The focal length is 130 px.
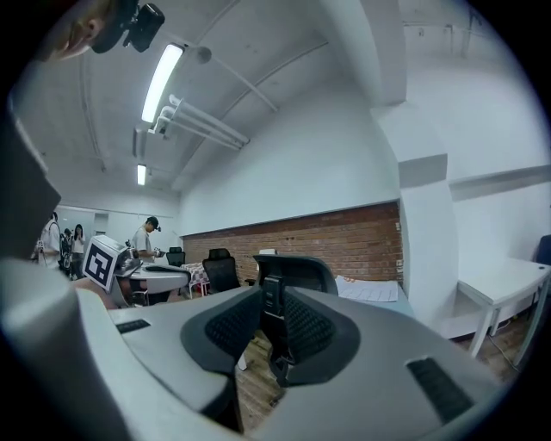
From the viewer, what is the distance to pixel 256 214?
1549mm

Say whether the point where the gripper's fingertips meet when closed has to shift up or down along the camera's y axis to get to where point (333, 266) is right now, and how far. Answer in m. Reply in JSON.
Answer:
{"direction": "down", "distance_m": 0.350}

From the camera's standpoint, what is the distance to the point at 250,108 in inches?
58.83

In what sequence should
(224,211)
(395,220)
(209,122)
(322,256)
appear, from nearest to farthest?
(395,220) → (322,256) → (209,122) → (224,211)

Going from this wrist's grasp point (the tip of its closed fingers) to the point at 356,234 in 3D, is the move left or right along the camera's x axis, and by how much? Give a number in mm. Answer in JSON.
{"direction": "right", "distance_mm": 658}

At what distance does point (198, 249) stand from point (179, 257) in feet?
2.04

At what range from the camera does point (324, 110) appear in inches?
41.38

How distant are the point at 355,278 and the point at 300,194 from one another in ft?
2.92

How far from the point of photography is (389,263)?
0.77 meters

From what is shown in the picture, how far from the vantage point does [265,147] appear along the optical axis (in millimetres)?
1520

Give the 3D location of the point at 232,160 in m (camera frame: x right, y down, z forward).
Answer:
(-0.691, -0.963, 1.948)

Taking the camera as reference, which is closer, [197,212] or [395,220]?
[395,220]

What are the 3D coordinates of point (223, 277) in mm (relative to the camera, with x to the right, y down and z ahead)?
(-679, 755, 1549)

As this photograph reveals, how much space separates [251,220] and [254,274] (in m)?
0.70

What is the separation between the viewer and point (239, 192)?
177.2 centimetres

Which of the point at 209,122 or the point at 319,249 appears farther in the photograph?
the point at 209,122

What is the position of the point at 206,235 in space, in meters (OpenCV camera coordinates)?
(-1.446, 0.326, 2.518)

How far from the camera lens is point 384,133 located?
608 millimetres

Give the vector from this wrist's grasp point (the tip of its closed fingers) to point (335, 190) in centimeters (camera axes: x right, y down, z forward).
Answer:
(49.8, -29.3, 89.2)

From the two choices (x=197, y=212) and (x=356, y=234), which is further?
(x=197, y=212)

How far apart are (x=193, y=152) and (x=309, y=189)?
250.1 centimetres

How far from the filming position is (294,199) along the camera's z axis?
1.24 metres

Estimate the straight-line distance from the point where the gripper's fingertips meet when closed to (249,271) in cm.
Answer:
172.8

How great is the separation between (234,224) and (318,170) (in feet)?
4.29

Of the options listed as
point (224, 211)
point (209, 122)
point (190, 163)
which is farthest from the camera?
point (190, 163)

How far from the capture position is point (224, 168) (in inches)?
82.51

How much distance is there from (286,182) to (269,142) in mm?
637
